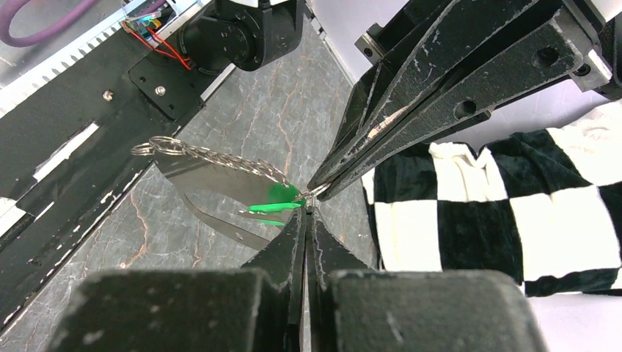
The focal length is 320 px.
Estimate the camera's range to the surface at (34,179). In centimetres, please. Its depth is about 27.7 cm.
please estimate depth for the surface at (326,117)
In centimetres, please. Around 57.4 cm.
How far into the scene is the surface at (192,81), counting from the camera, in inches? It's about 15.2 in away.
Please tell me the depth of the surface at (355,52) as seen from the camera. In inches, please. Approximately 25.9 in.
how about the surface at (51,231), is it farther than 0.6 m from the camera no
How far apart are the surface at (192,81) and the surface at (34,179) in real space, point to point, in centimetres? The distance is about 18.9 cm.
